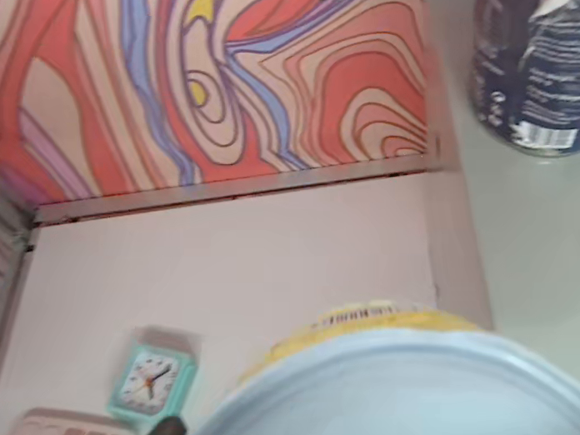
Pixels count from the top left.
what's the real distance pixel column 417, row 75 to pixel column 573, row 133
(Unit: millimeters) Just the number.
Answer:
387
what's the real distance pixel column 573, row 263 to pixel column 379, row 135
(Unit: millimeters) Just the number.
Answer:
465
what's the real distance pixel column 310, row 94 to pixel column 497, row 44
(Unit: millimeters) Just the number.
Answer:
419
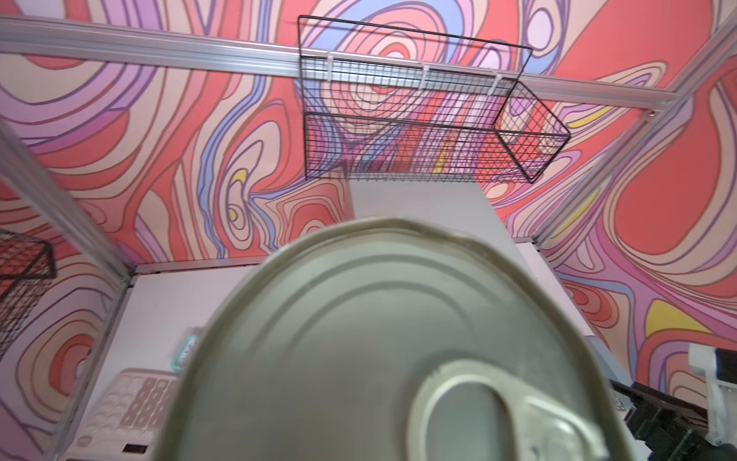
what's the real distance pixel column 249, row 111 to pixel column 320, row 206
(Unit: millimeters) Just the number.
Answer:
245
what's the real distance pixel column 121, row 158 to pixel column 598, row 141
(Unit: millimeters) Just the number.
Answer:
1027
what's the real distance pixel column 71, row 378 to pixel column 674, row 134
(Unit: millimeters) Just the number.
Answer:
1327
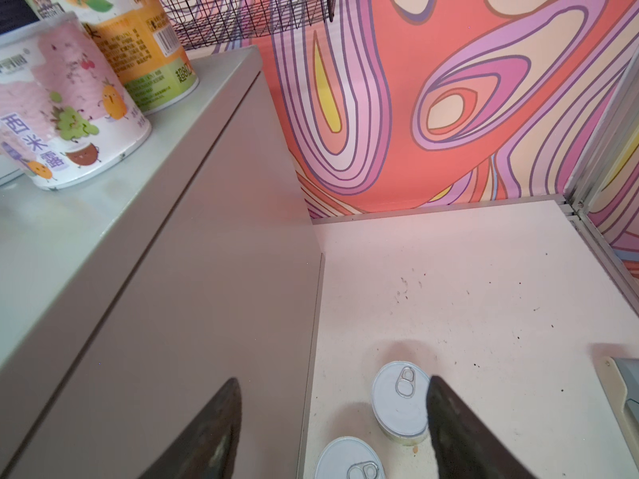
what's the real distance pixel column 429, row 181 to pixel column 199, row 338
(Unit: millimeters) Just the number.
Answer:
515
what's the real distance pixel column 225, row 357 to pixel column 534, row 180
(Unit: millimeters) Just the number.
Answer:
627
what's the real distance pixel column 36, row 359 to pixel column 421, row 105
(Unit: millimeters) Just the number.
Answer:
518
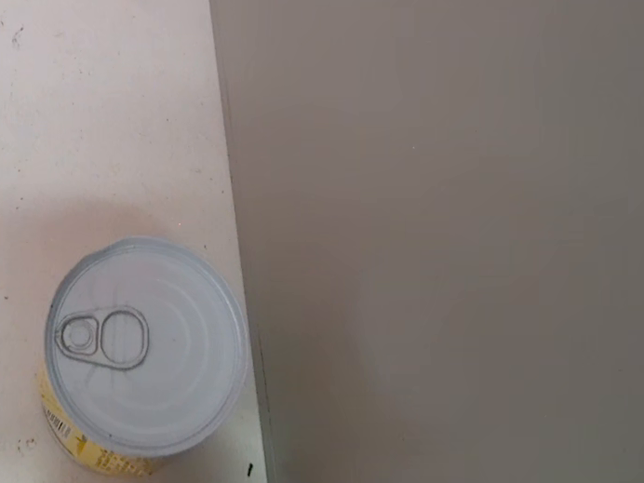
what's the real distance pixel column 123, row 314 to pixel column 188, row 156
(Unit: millimeters) Just the number.
Answer:
127
what's the real distance pixel column 35, row 387 to pixel column 516, row 409
(Unit: millimeters) Just the number.
Answer:
191
what's the real distance pixel column 212, row 52 to pixel column 100, row 50
(Unit: millimeters) Just the number.
Answer:
68
